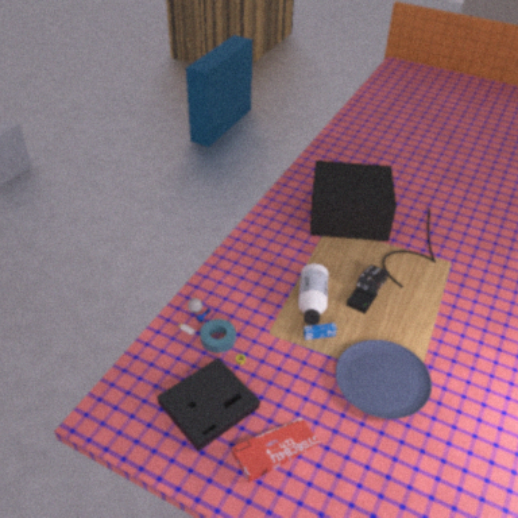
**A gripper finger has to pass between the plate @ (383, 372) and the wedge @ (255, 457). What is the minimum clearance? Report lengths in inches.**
3.1 inches.

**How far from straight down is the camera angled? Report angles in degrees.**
47 degrees.

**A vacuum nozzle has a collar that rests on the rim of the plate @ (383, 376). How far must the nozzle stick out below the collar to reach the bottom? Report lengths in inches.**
0.4 inches.

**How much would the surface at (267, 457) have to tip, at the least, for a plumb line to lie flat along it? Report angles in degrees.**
81 degrees.

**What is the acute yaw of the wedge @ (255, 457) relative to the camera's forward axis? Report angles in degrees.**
58 degrees.

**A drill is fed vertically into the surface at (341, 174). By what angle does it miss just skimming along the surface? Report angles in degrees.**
90 degrees.

